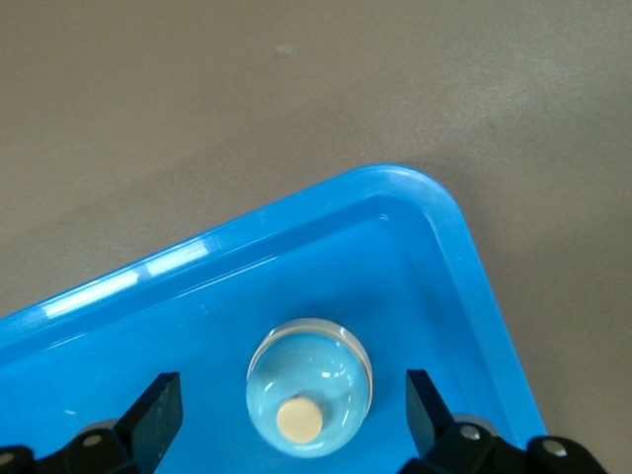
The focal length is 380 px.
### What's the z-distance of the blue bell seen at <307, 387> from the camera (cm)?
16.5 cm

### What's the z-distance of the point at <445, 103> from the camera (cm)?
18.7 cm

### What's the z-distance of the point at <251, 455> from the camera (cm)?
21.1 cm

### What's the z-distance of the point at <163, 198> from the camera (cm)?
20.6 cm

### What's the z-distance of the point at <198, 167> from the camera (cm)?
20.3 cm

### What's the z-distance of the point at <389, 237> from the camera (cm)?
19.2 cm

